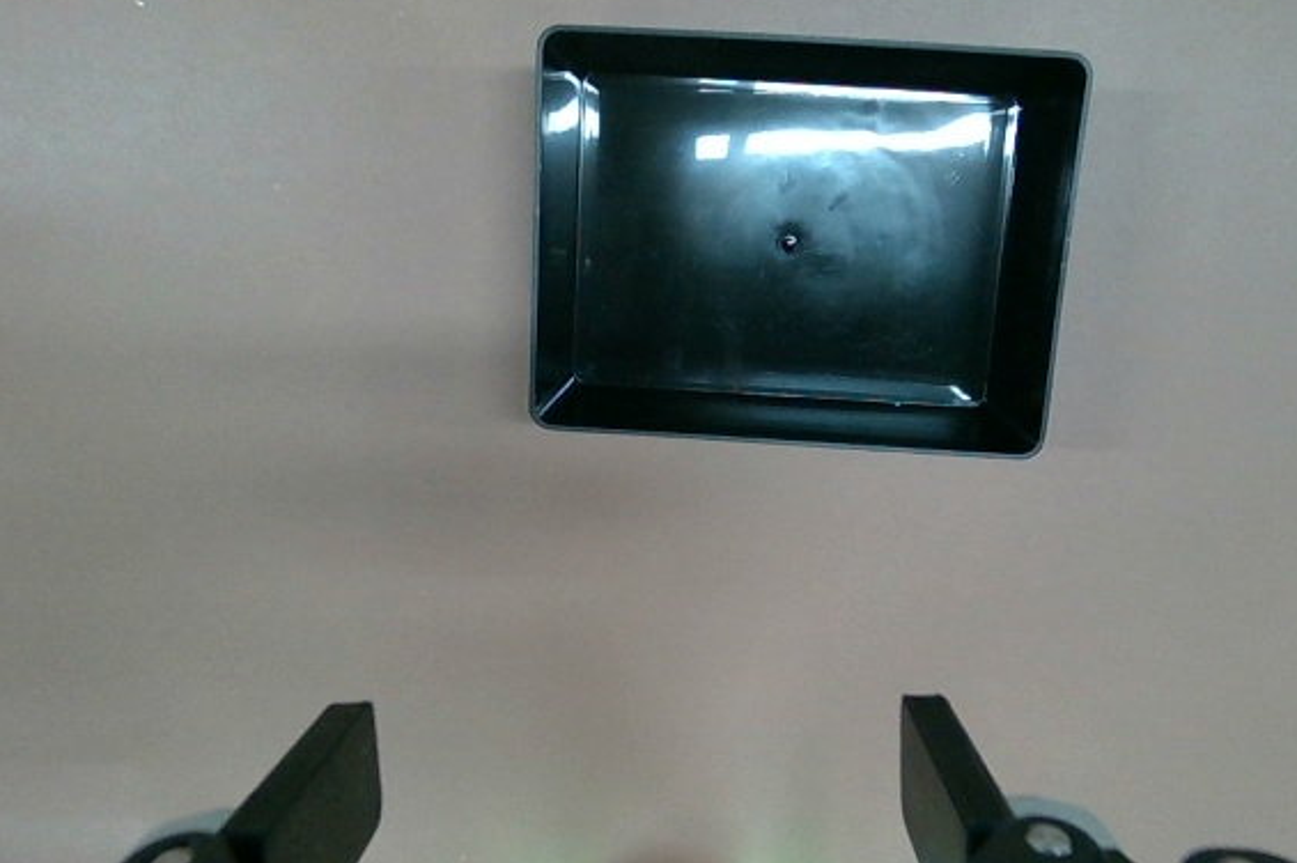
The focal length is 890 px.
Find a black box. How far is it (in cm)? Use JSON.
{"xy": [1057, 251], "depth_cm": 54.9}
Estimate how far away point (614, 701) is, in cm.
69.9
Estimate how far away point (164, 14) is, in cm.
61.1
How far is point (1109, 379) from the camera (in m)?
0.635
